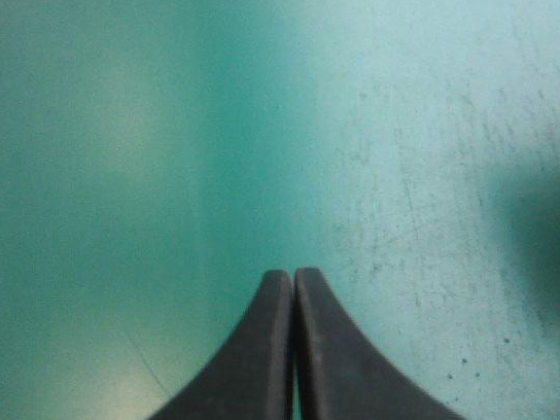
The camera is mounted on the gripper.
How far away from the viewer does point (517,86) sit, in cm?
Point (517,86) is at a depth of 38.3 cm.
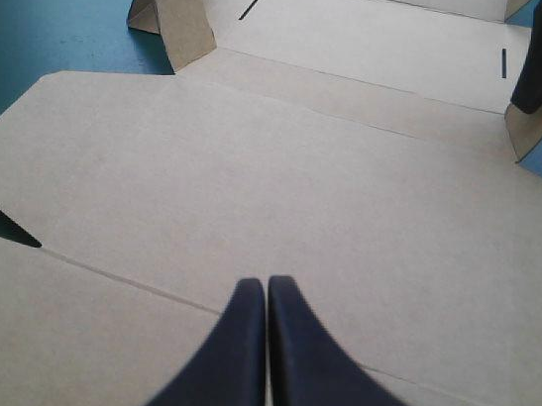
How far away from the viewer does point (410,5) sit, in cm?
Point (410,5) is at a depth of 60.8 cm.
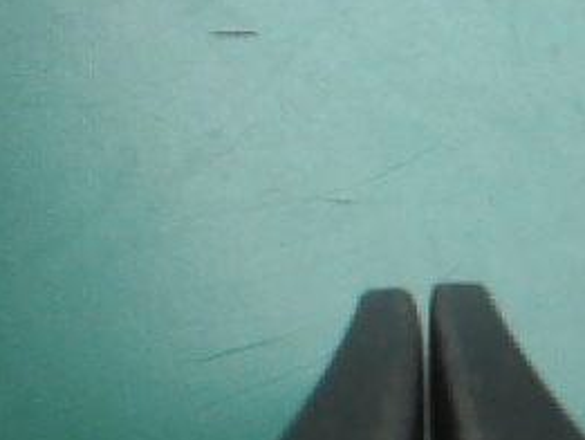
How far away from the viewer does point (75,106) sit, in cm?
Point (75,106) is at a depth of 23.5 cm.
